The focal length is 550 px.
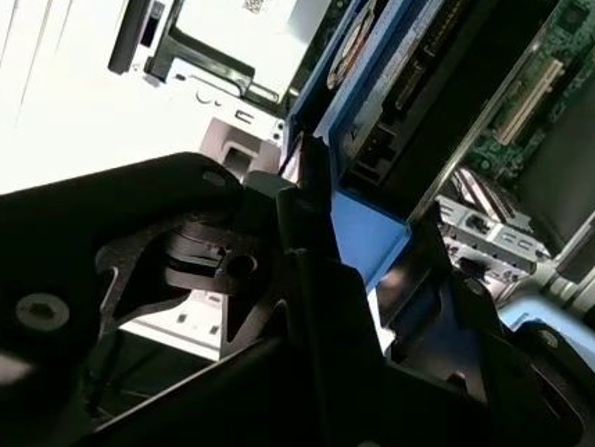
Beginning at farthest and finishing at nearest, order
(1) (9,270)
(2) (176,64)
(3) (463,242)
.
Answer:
1. (3) (463,242)
2. (2) (176,64)
3. (1) (9,270)

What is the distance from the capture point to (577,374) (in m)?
0.107

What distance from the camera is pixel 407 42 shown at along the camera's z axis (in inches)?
5.16

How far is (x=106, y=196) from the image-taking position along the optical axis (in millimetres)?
90

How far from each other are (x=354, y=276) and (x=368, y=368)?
0.021 meters

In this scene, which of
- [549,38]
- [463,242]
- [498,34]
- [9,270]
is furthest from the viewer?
[549,38]

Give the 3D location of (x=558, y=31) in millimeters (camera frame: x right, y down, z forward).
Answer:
(224, -165, 457)

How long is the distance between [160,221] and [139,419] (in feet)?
0.122

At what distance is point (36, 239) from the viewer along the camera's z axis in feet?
0.255

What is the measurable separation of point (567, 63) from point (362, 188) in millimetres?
423

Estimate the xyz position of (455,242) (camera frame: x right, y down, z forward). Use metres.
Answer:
(0.125, 0.015, 0.428)

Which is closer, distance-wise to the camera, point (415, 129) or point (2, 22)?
point (415, 129)

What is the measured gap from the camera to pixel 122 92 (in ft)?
1.671

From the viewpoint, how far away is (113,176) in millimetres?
95

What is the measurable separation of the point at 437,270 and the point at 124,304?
6.8 cm

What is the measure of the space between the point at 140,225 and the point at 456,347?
0.202 feet

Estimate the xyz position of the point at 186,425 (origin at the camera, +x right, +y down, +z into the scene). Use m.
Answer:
(-0.013, 0.024, 0.066)

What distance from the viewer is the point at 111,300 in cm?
9.4

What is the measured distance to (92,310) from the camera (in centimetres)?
7.1

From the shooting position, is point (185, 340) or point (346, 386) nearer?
point (346, 386)

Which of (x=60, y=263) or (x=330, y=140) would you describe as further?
(x=330, y=140)

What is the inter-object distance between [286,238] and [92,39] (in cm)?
45.1

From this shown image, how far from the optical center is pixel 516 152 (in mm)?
512
